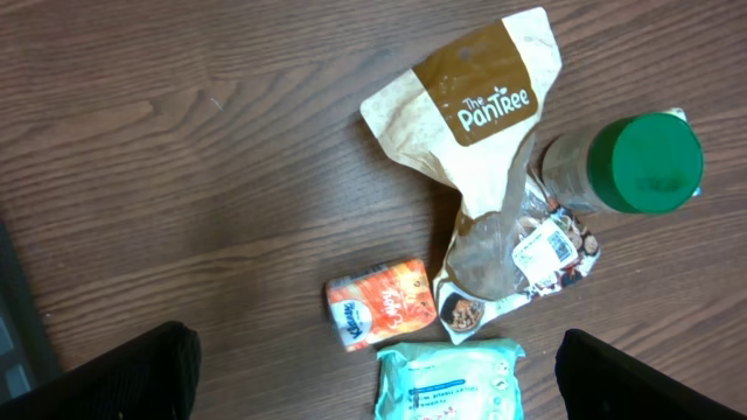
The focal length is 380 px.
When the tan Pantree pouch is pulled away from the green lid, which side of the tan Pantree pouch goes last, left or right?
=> right
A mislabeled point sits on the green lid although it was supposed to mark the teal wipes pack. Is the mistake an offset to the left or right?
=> right
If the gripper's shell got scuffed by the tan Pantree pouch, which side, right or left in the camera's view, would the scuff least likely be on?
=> left
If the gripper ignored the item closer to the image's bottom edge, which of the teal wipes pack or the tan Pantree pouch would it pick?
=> the tan Pantree pouch
